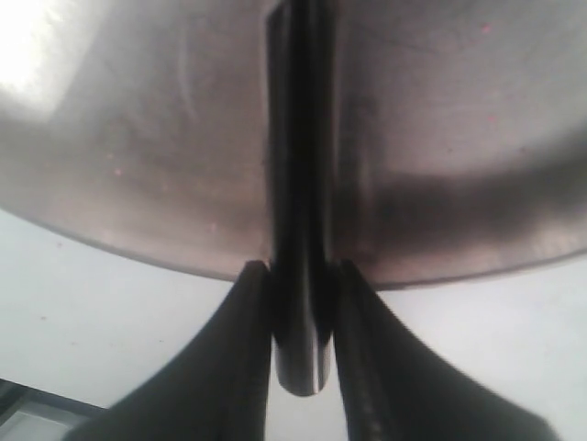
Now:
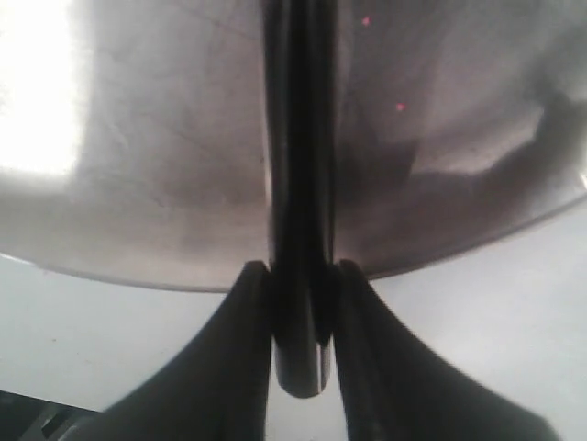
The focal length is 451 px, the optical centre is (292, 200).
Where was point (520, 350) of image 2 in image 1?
[537, 371]
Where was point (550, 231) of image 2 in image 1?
out of view
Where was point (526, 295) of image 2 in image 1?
[560, 319]
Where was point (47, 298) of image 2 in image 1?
[64, 271]
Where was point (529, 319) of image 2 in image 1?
[555, 342]
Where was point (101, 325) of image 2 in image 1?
[115, 306]
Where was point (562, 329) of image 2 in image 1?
[583, 354]
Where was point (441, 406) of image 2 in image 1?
on the gripper
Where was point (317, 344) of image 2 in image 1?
on the gripper
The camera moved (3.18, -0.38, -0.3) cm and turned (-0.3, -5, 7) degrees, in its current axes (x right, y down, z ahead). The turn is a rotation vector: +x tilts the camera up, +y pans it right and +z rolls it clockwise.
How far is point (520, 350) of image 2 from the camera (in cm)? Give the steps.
In image 1: (537, 371)
Lens distortion: small
With the camera's turn undone = (537, 371) rotated by (0.3, 5, -7) degrees = (610, 343)
Shift in x = 610 − 520 = 90 px
Pixels from centre = 610 − 292 = 318 px
Depth = (focal length × move right − pixels from centre × move ahead) / shift = (451 × 3.18 − 318 × (-0.3)) / 90 = (1434.18 − (-95.4)) / 90 = 1529.58 / 90 = 17.0 cm
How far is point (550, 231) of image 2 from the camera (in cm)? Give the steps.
In image 1: out of view, so can't triangulate
Depth ≈ 13.1 cm
